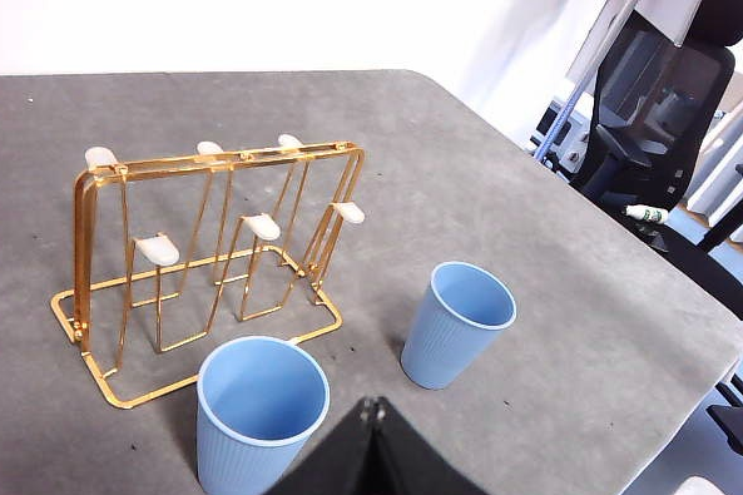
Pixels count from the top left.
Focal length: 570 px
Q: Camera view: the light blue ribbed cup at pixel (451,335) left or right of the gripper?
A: To bring the tool in line with the light blue ribbed cup at pixel (451,335), nudge it right.
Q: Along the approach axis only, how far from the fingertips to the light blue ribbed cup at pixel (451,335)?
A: The axial distance from the jaws to the light blue ribbed cup at pixel (451,335) is 0.334 m.
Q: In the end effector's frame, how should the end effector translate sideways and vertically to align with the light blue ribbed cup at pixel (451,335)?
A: To line the gripper up with the light blue ribbed cup at pixel (451,335) in its own frame, it should move 0.068 m to the right and 0.127 m down.
